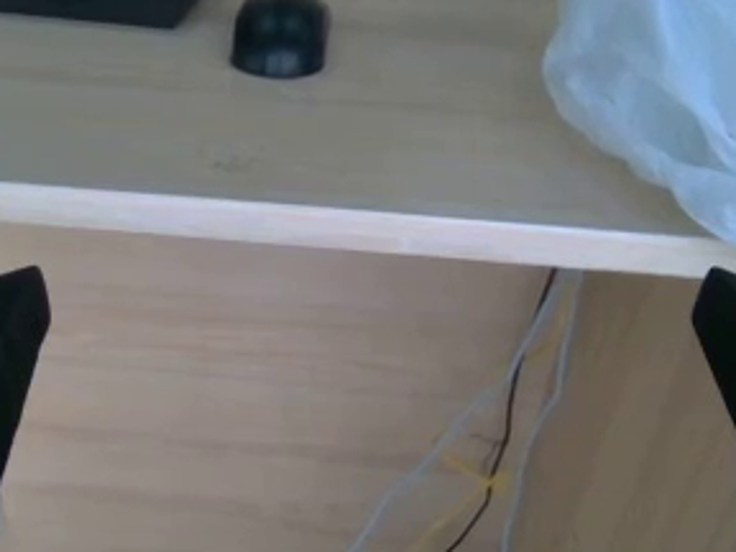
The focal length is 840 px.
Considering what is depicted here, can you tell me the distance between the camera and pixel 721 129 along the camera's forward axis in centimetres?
31.1

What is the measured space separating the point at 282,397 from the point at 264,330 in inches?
3.90

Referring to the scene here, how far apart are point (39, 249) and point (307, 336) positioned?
301mm

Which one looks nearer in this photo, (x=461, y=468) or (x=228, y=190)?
(x=228, y=190)

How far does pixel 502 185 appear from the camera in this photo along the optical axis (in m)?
0.36

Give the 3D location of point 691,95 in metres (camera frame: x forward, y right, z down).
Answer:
(0.317, 0.117, -0.065)

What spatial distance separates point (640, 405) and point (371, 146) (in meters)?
0.43

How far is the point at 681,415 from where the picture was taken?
0.63 metres

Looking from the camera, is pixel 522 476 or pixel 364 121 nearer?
pixel 364 121

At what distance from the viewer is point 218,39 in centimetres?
46.7

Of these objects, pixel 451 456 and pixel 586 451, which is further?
pixel 451 456

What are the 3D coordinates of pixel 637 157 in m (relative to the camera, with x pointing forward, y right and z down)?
(0.343, 0.107, -0.047)

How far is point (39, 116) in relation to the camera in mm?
374

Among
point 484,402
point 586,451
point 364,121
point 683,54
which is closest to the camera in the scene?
point 683,54

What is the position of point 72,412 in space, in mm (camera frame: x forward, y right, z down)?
(984, -363, 168)

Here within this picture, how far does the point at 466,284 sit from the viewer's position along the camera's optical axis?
0.87m

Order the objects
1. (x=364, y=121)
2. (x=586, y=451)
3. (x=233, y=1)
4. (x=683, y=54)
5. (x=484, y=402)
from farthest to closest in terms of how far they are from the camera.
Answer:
(x=484, y=402), (x=586, y=451), (x=233, y=1), (x=364, y=121), (x=683, y=54)

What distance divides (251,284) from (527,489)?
40.6 centimetres

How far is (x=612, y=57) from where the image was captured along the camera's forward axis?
34.8cm

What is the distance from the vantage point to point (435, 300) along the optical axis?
0.88 metres

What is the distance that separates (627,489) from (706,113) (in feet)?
1.56

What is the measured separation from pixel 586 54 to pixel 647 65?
38 millimetres

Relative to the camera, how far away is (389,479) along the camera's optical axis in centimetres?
103.3
